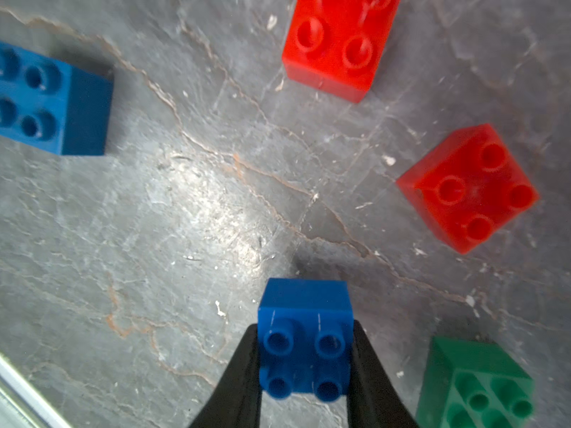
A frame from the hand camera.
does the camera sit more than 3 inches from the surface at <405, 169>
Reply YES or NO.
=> YES
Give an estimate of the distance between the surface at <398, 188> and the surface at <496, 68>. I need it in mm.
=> 56
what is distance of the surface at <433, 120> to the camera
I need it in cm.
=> 9.4
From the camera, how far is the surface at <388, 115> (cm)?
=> 9.6
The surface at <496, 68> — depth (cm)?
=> 8.7
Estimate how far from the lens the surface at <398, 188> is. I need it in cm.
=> 10.1
